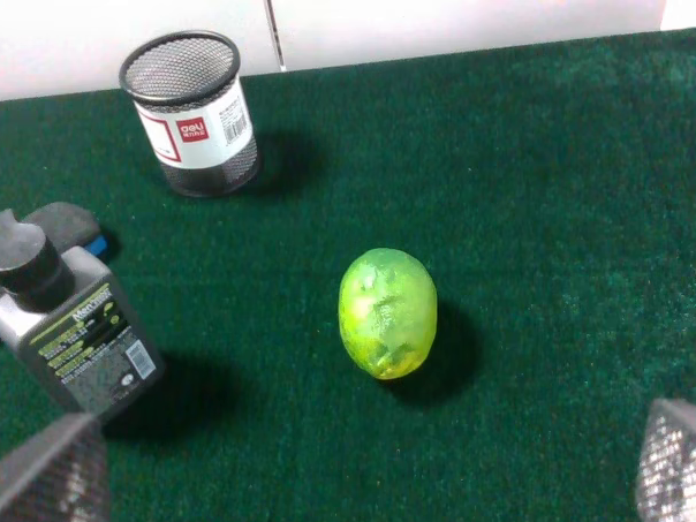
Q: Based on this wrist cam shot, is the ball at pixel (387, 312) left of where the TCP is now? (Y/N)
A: N
